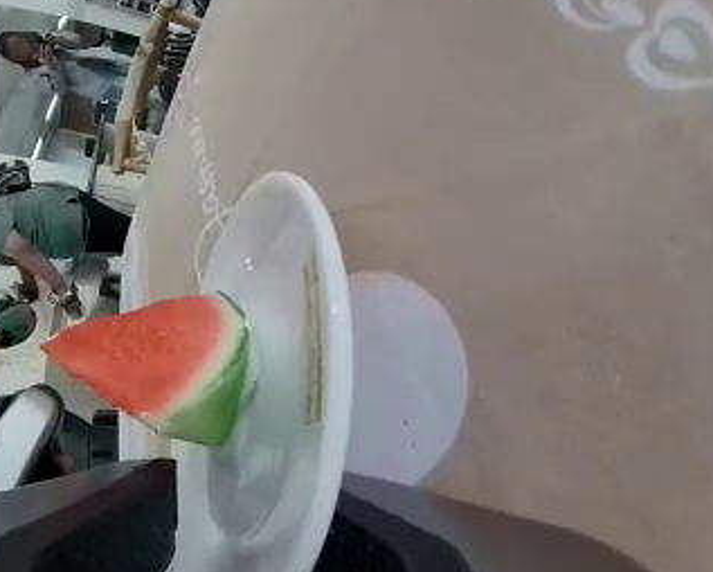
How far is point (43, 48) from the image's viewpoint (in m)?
1.252

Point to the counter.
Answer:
(624, 296)

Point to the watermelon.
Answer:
(163, 370)

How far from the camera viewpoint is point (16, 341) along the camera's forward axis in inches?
55.64

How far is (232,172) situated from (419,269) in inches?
5.07

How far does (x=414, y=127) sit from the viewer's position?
90mm

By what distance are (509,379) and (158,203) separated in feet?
1.074

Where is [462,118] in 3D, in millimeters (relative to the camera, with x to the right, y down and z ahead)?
(27, -39, 81)

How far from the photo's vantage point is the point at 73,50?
141.0cm

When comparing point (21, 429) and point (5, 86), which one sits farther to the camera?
point (5, 86)

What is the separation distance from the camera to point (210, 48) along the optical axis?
224mm

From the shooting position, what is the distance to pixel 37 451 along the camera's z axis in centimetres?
10.9

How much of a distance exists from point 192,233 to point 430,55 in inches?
7.01

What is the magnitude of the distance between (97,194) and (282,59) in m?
2.561

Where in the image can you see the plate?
(291, 296)

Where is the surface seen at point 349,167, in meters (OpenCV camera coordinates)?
(-0.001, -0.037, 0.107)

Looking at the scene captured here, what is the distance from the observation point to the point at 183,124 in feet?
0.844

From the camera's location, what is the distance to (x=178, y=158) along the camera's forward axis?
0.256 m

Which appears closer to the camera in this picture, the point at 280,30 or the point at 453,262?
the point at 453,262

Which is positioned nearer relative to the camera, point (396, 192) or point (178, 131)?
point (396, 192)
